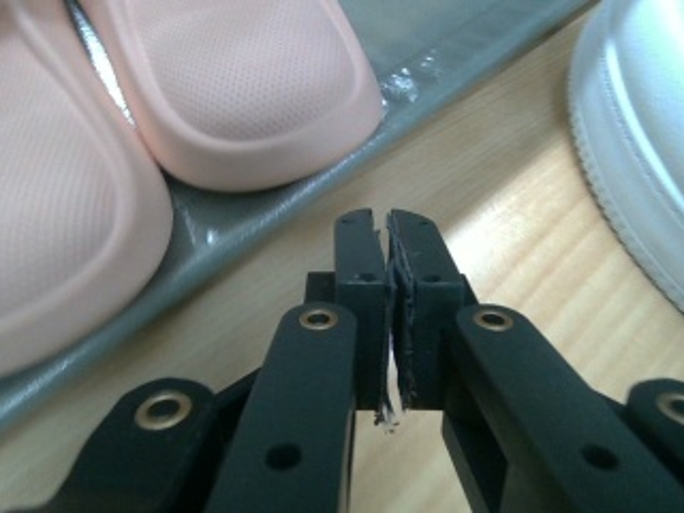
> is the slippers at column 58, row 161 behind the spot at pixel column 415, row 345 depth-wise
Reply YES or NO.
YES
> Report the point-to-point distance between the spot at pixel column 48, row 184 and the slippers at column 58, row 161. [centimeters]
About 0.9 cm
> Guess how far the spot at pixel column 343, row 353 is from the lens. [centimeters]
About 6.6 cm
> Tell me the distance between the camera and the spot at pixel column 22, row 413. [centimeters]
About 13.7 cm
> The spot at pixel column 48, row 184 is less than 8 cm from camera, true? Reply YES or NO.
NO
